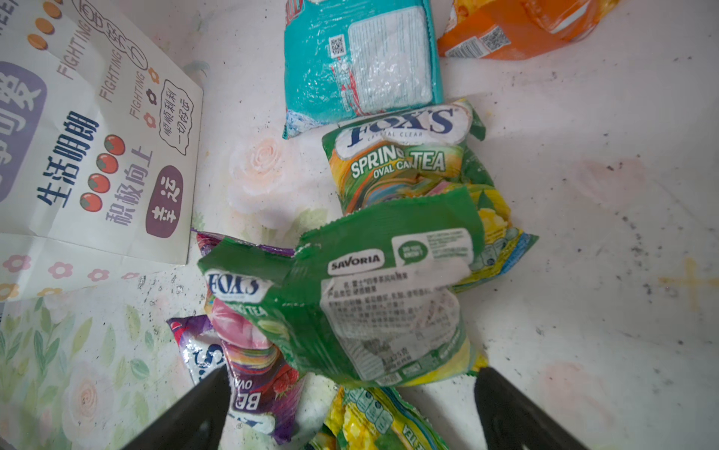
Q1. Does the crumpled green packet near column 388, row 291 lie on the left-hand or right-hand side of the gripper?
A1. right

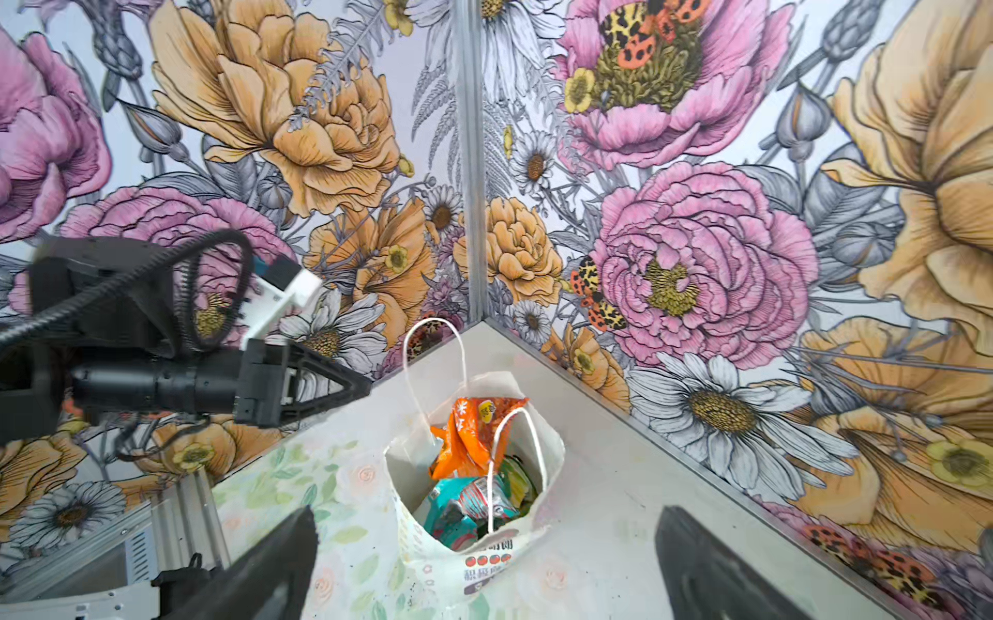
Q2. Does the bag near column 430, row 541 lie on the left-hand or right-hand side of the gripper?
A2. left

